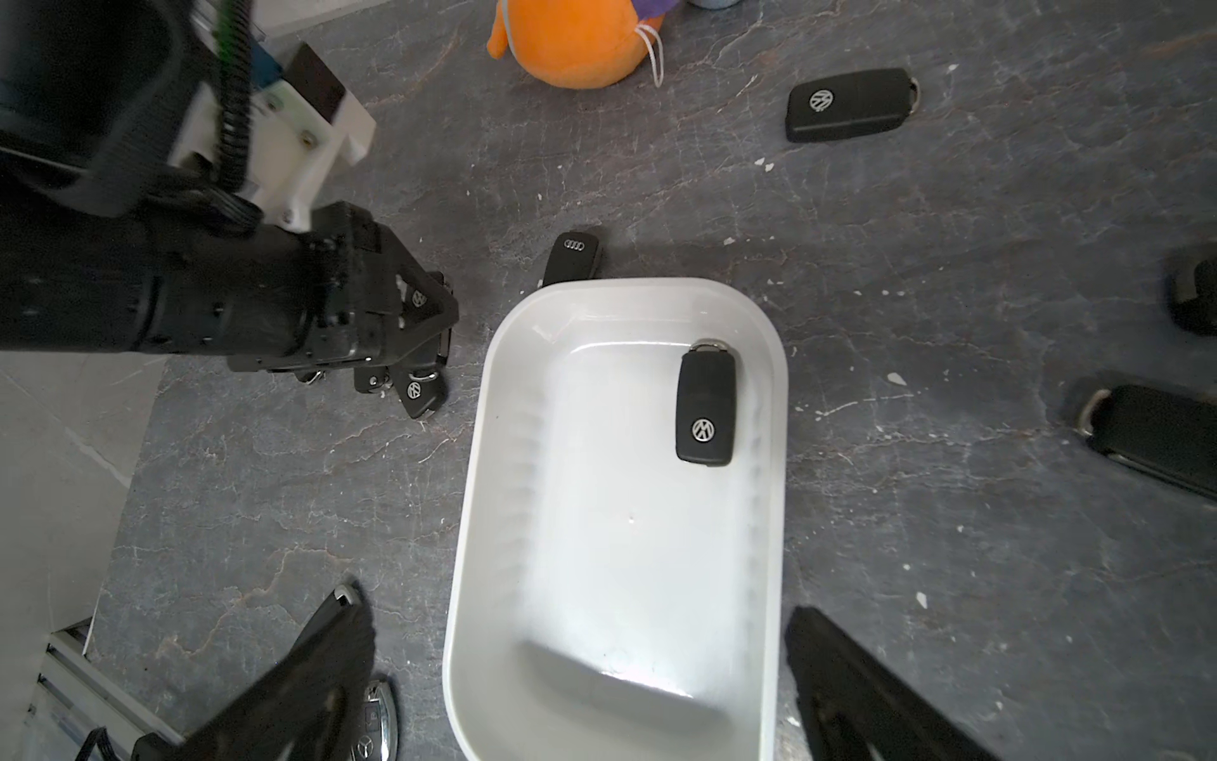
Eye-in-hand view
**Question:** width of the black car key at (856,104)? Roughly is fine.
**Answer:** 4cm

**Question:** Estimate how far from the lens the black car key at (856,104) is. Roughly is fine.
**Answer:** 25cm

